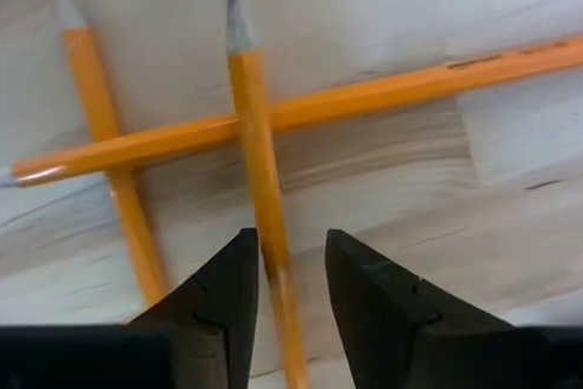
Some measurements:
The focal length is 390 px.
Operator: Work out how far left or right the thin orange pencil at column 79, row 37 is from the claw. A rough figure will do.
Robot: Left: 56 mm.
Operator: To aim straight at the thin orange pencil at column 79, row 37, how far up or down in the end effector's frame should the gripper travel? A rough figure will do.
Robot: Up: 56 mm.
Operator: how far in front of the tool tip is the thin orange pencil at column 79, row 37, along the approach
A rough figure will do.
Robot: 7 mm.
